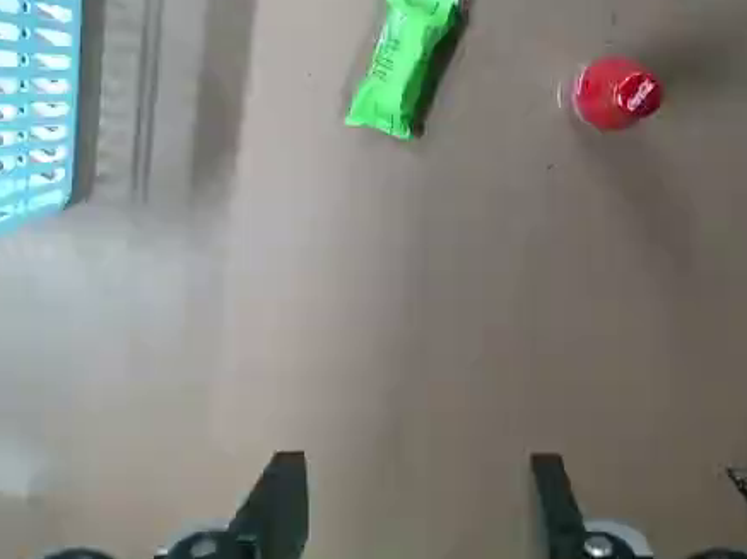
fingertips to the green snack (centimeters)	44.3
